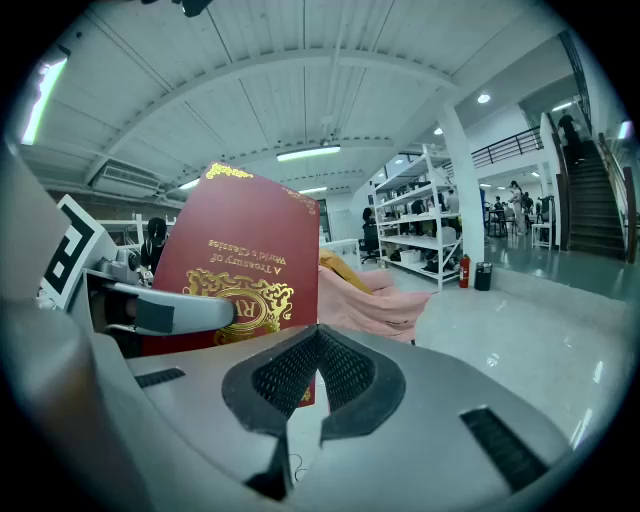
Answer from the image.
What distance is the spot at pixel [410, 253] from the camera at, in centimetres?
216.3 cm
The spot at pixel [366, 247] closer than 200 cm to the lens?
Nope
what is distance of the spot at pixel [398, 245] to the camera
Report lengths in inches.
101.3 in
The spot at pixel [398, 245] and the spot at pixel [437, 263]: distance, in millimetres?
1008 mm
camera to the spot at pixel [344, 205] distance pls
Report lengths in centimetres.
428.6 cm
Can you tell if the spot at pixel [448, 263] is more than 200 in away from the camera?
Nope
